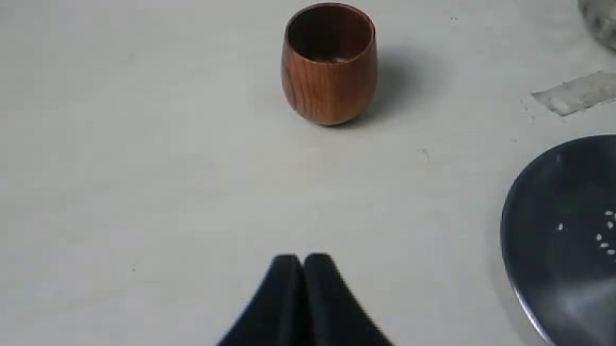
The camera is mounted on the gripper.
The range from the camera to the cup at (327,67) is 36.1 cm.
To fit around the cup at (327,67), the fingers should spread 7.0 cm.
